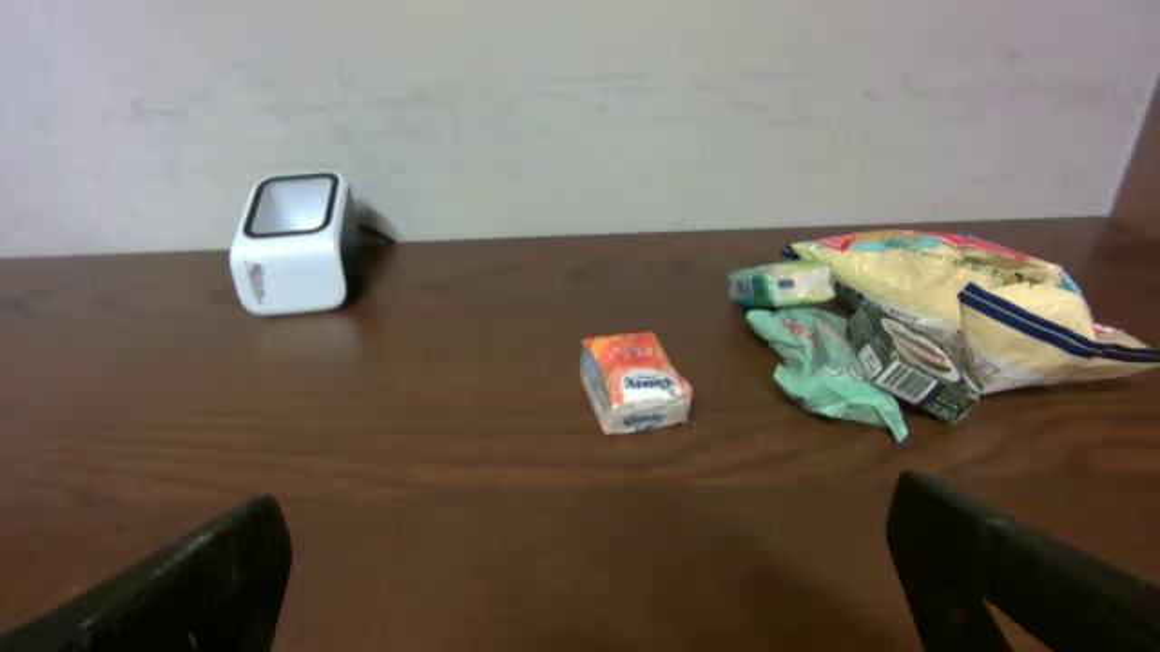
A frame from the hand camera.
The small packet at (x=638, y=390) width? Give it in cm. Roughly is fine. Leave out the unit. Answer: 6
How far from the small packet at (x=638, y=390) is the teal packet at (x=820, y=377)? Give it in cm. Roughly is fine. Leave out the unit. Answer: 12
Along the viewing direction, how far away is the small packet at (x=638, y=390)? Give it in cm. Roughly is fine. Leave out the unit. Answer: 35
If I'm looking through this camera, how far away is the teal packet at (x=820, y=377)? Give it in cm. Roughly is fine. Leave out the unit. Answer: 37
